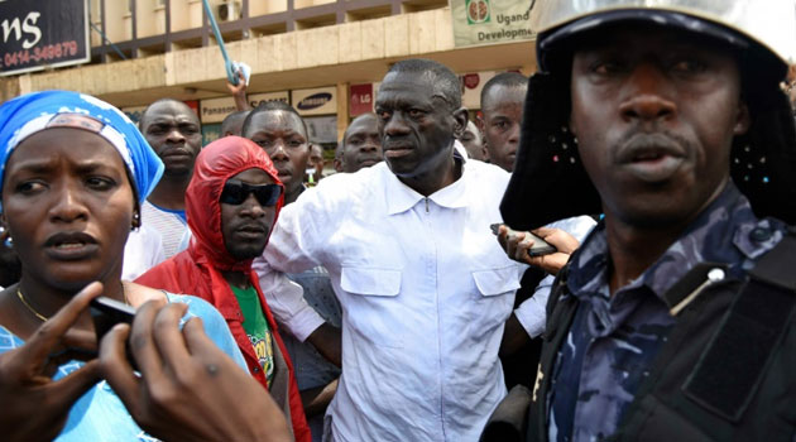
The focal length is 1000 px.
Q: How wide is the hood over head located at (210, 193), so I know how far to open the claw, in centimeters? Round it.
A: Somewhere near 27 cm.
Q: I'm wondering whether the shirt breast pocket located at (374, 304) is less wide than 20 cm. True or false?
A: True
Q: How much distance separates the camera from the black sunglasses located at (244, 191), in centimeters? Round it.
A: It's 211 cm away.
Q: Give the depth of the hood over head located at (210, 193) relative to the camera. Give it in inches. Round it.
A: Somewhere near 82 in.
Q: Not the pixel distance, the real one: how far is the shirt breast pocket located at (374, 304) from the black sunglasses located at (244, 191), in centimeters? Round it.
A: Straight line: 37 cm.
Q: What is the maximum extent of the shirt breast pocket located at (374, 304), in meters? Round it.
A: Around 0.17 m, longest side.
